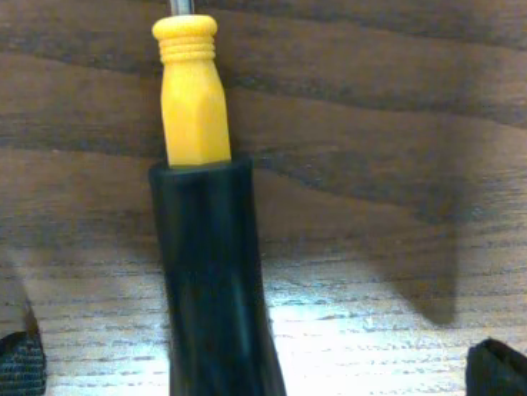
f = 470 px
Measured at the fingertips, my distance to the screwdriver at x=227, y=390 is 1.3 cm.
